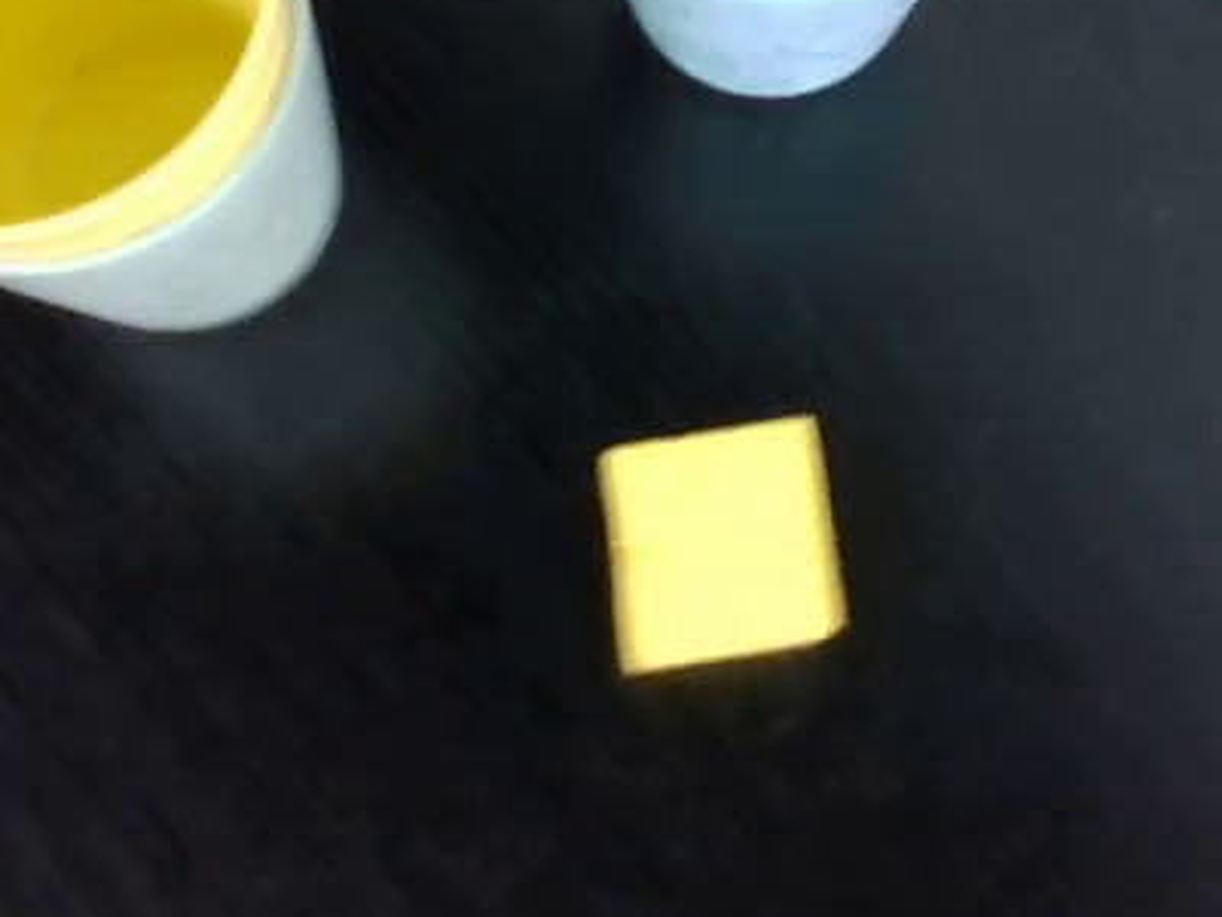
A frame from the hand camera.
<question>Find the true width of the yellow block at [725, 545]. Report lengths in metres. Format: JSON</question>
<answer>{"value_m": 0.041}</answer>
